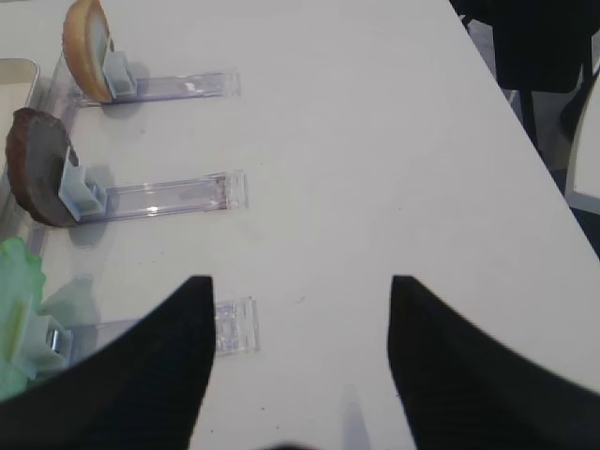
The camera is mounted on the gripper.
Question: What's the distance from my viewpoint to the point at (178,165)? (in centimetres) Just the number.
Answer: 42.4

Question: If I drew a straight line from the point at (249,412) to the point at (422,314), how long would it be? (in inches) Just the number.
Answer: 9.3

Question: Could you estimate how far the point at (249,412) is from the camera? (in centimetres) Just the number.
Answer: 29.7

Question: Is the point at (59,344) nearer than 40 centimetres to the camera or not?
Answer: Yes.

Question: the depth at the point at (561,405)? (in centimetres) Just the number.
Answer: 6.2

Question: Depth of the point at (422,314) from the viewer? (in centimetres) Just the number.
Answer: 9.5

